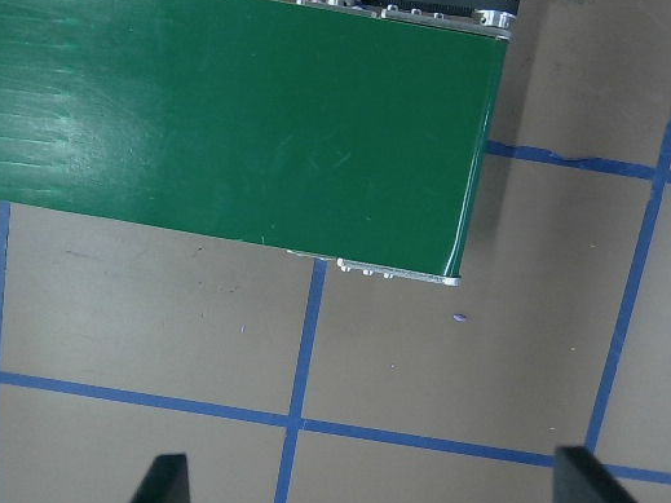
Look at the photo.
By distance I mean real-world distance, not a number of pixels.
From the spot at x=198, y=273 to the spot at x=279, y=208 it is 118 millimeters.
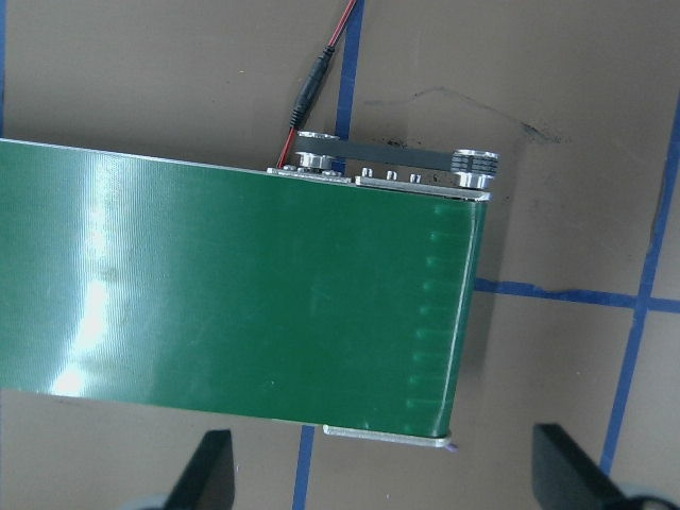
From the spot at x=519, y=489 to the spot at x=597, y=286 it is 174 millimeters.
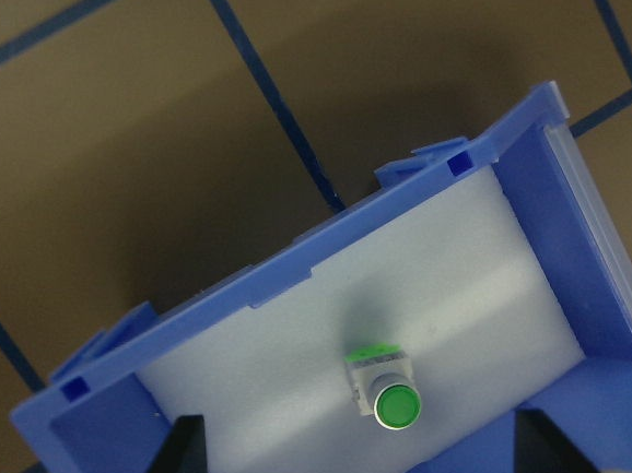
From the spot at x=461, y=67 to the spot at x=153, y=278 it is 260 millimeters.
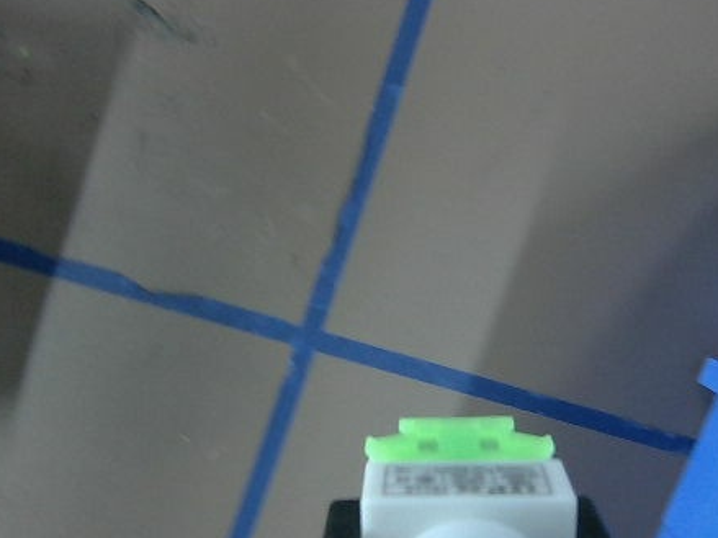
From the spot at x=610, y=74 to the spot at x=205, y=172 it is 194 millimeters.
